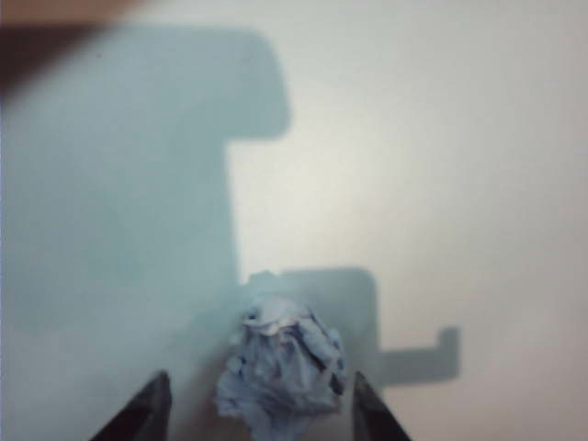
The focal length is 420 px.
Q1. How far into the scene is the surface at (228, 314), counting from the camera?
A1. approx. 12.8cm

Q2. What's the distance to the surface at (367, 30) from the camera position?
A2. approx. 11.8cm

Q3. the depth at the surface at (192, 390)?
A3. approx. 13.1cm

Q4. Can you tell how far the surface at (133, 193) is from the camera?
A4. approx. 11.8cm

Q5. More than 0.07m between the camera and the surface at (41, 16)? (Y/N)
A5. Y

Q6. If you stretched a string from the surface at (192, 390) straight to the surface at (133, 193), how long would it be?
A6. approx. 6.3cm

